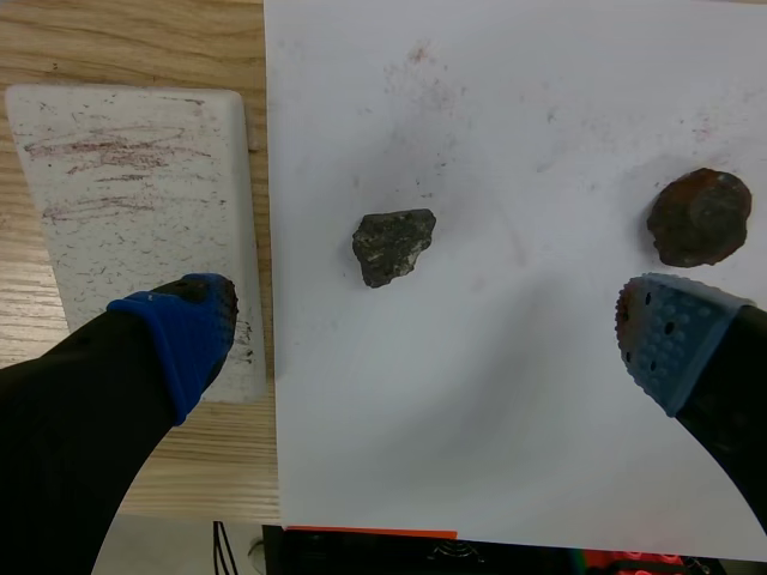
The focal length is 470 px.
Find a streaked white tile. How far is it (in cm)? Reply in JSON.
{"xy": [121, 216], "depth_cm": 13.4}
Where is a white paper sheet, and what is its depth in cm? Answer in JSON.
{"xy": [479, 419], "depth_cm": 17.7}
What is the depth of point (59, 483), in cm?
6.4
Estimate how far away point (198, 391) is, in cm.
9.6
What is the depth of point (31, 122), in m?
0.123
